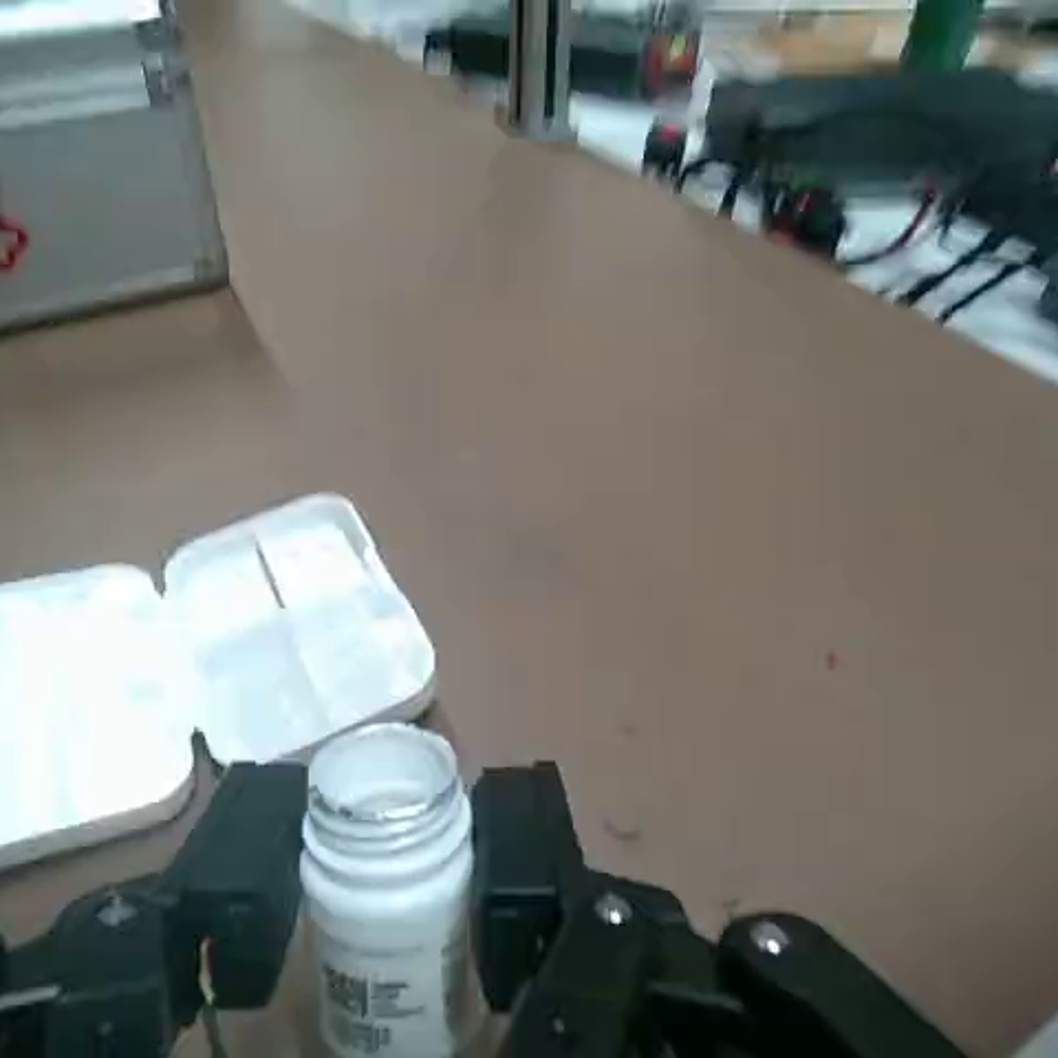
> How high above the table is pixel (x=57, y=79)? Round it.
13 centimeters
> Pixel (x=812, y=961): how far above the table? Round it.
13 centimeters
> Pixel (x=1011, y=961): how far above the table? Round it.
0 centimeters
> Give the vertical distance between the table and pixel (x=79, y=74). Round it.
13 centimeters
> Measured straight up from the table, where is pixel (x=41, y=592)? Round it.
2 centimeters
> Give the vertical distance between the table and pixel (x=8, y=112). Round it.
12 centimeters
